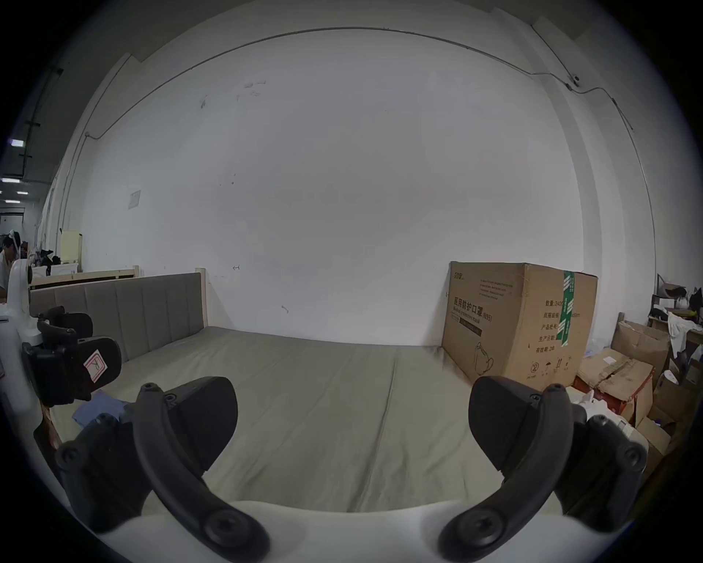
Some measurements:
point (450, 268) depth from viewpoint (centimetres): 109.9
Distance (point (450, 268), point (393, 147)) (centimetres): 78.2
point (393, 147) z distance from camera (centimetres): 104.6
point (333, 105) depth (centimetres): 103.0
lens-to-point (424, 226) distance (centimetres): 108.6
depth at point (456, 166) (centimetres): 102.9
